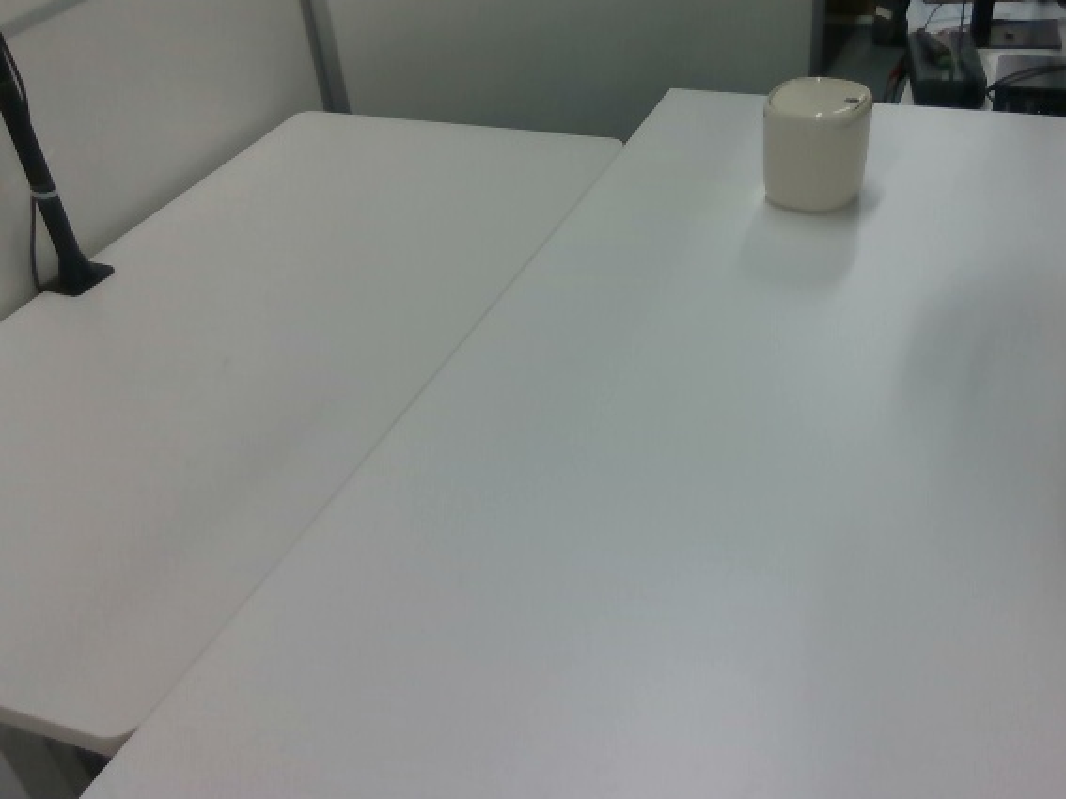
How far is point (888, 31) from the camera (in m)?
1.188
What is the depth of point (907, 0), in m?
1.194
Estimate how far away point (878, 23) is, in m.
1.181
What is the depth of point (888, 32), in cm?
118.9
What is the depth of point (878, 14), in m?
1.175
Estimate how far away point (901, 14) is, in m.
1.202
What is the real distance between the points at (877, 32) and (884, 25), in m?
0.013
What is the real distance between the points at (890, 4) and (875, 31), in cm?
5.2
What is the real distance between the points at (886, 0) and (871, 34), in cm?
4.9
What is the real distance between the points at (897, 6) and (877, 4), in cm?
2.4
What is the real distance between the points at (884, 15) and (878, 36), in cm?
2.3
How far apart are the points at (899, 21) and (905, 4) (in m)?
0.019
